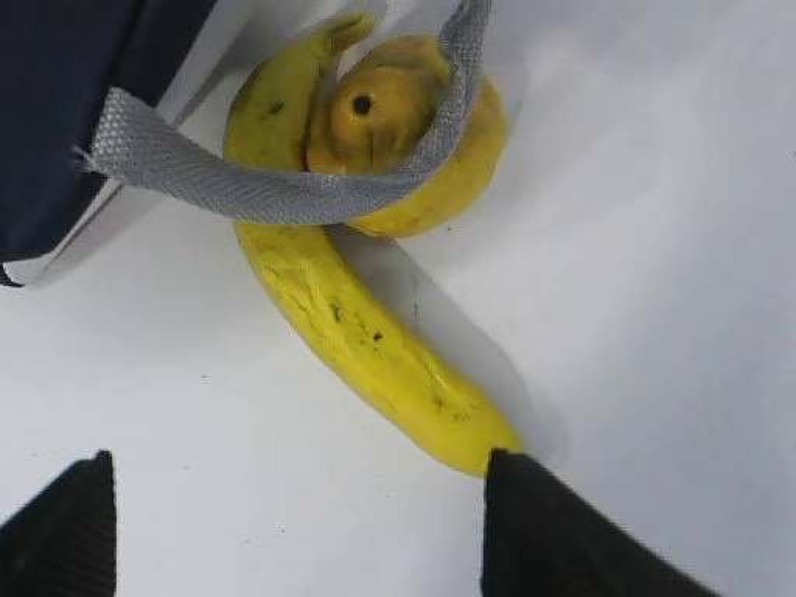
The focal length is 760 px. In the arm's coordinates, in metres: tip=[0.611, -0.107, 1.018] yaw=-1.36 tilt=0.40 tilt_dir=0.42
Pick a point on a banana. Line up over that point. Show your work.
Banana: pixel (369, 349)
Spot straight below the gripper: (326, 383)
Gap right in the picture ≈ 0.017 m
Gap up in the picture ≈ 0.017 m
Picture right, in the arm's axes = (cos(yaw), sin(yaw)) = (cos(-1.36), sin(-1.36)) = (0.209, -0.978)
Picture up, in the arm's axes = (-sin(yaw), cos(yaw)) = (0.978, 0.209)
Move = gap right × picture right + gap up × picture up = 0.017 × (0.209, -0.978) + 0.017 × (0.978, 0.209) = (0.020, -0.013) m
Goal = tip + move = (0.611, -0.107) + (0.020, -0.013) = (0.631, -0.120) m
Length of the move = √(0.020² + (-0.013)²) = 0.024 m
Lined up before moving (within 0.02 m)? 0.024 ≥ 0.02, so no
